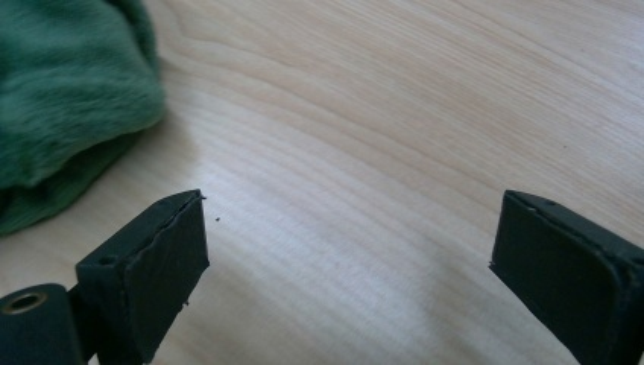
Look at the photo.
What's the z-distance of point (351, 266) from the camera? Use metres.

I'd say 0.115m.

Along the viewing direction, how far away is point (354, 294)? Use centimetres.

Its depth is about 11.1cm.

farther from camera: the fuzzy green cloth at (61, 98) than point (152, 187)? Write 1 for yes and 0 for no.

0

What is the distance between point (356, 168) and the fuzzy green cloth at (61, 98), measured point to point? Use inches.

I'd say 3.9in.

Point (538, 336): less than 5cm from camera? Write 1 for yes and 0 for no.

0

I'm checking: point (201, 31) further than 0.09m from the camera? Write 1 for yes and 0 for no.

1

